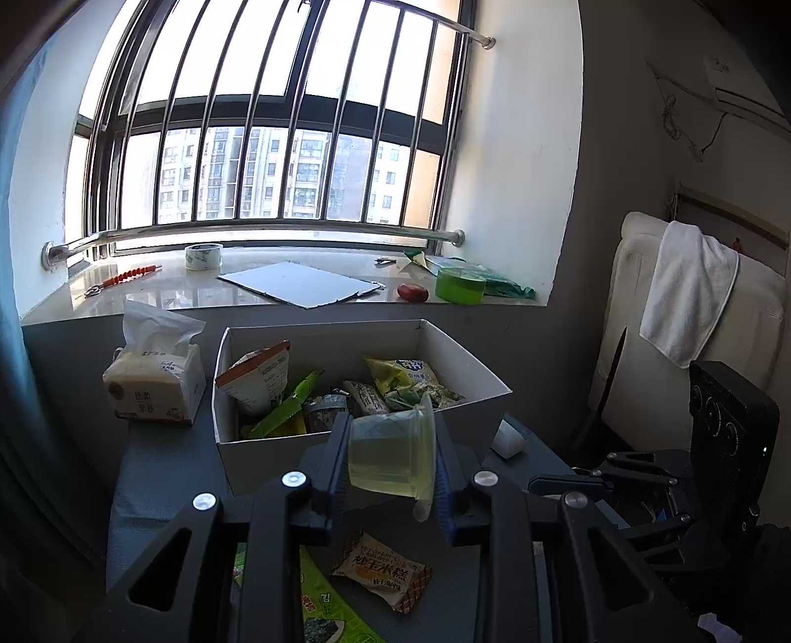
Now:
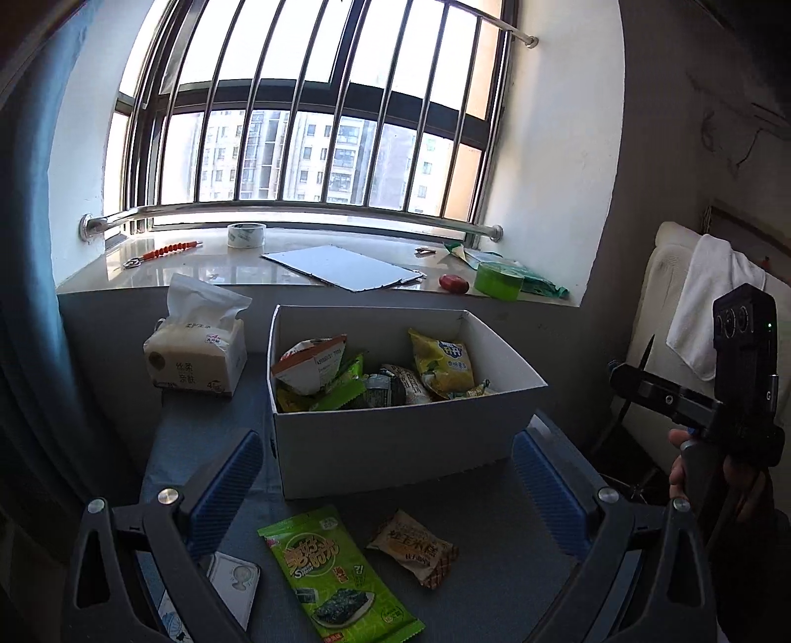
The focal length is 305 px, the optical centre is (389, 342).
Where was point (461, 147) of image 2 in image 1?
[418, 153]
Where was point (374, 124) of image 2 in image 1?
[330, 135]
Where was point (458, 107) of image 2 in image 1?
[413, 112]
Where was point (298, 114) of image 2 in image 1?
[255, 129]
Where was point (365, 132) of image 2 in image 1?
[326, 144]
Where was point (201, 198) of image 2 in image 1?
[161, 220]
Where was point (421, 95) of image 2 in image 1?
[376, 103]
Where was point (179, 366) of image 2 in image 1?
[138, 395]
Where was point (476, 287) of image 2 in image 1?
[436, 293]
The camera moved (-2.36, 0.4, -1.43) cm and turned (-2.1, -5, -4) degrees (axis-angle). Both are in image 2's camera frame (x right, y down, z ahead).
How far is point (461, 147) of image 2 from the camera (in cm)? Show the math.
Match in image 1: (418, 153)
Lens distortion: too large to triangulate
Depth ≈ 88.0 cm
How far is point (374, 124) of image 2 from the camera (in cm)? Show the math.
Match in image 1: (330, 135)
Lens distortion: too large to triangulate
Depth ≈ 73.0 cm
